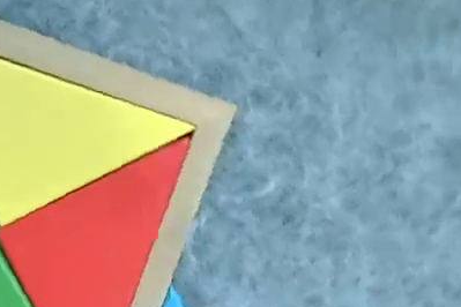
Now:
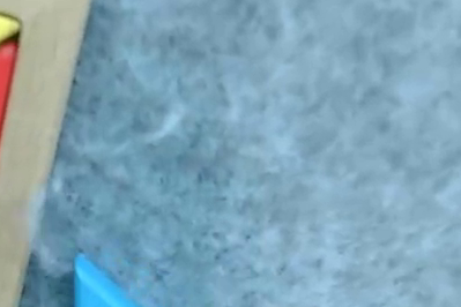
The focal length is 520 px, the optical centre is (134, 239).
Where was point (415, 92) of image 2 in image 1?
[412, 175]
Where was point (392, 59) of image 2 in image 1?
[398, 156]
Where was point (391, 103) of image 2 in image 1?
[398, 180]
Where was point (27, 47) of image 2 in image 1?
[196, 139]
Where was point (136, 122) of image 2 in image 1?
[247, 186]
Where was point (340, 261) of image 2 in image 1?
[371, 280]
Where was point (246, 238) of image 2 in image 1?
[312, 261]
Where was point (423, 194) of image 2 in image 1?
[421, 236]
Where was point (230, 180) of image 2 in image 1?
[302, 223]
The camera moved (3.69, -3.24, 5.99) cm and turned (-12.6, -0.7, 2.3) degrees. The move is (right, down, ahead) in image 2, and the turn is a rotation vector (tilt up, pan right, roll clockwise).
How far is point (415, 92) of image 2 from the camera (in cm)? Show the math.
Same point in image 1: (412, 175)
Lens distortion: small
Without the rotation = (412, 175) rotated by (12.6, 0.7, -2.3) degrees = (431, 41)
Shift in y = 41 - 92 = -51 px
Pixels from centre = 41 - 239 = -198 px
Depth = (focal length * move down - pixels from centre * move ahead) / shift = (520 * (-3.24) - (-198) * 5.99) / (-51) = (-1684.8 - (-1186.02)) / (-51) = -498.78 / (-51) = 9.8 cm
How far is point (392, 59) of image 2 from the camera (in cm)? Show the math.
Same point in image 1: (398, 156)
Lens distortion: small
Without the rotation = (398, 156) rotated by (12.6, 0.7, -2.3) degrees = (417, 20)
Shift in y = 20 - 59 = -39 px
Pixels from centre = 20 - 239 = -219 px
Depth = (focal length * move down - pixels from centre * move ahead) / shift = (520 * (-3.24) - (-219) * 5.99) / (-39) = (-1684.8 - (-1311.81)) / (-39) = -372.99 / (-39) = 9.6 cm
